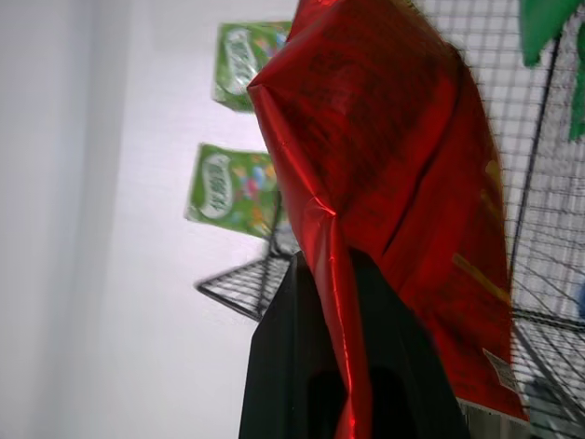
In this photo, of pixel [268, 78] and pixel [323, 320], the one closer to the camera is pixel [323, 320].
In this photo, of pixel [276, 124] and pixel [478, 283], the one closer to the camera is pixel [276, 124].
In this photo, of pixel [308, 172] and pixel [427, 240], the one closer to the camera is pixel [308, 172].
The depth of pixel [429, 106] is 12.1 cm.
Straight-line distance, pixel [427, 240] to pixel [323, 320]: 6.8 cm.
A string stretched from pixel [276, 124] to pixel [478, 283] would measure 9.2 cm.
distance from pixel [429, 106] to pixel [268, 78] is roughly 6.0 cm
